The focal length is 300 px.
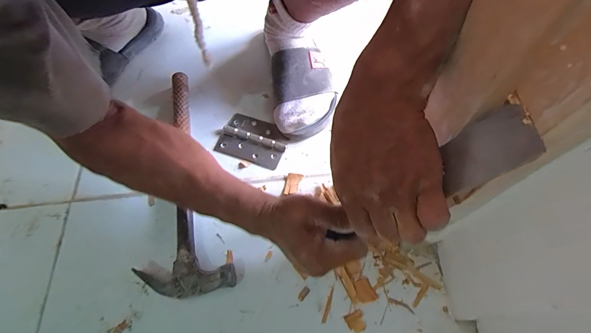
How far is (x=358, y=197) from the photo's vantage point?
0.224 metres

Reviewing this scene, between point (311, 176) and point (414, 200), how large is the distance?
9.33 inches

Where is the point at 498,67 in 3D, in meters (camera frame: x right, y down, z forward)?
(0.118, -0.058, 0.175)

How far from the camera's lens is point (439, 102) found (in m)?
0.238

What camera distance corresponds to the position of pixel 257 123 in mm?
484

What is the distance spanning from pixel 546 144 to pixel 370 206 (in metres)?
0.109

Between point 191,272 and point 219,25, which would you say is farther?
point 219,25

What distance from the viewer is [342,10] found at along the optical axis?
2.029 feet

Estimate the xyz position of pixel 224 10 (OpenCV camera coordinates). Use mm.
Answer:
(-142, -312, 604)

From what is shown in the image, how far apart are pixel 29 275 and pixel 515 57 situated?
2.346ft

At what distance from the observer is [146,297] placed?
0.370 m

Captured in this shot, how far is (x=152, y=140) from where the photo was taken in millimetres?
320

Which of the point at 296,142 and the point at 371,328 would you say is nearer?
the point at 371,328

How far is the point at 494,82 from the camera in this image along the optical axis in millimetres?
181

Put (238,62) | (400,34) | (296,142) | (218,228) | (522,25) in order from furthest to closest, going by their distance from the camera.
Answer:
(238,62) > (296,142) > (218,228) > (400,34) > (522,25)

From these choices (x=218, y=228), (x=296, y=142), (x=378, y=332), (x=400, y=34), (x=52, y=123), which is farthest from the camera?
(x=296, y=142)

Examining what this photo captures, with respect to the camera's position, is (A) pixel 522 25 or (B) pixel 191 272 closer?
(A) pixel 522 25

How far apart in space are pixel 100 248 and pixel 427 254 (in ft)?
1.534

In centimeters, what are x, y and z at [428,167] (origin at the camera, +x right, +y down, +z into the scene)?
(8.9, 0.1, 20.4)

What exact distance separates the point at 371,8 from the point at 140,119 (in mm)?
526

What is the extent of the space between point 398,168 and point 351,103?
0.195 feet

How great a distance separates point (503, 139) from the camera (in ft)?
0.602

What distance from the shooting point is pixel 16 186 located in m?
0.446
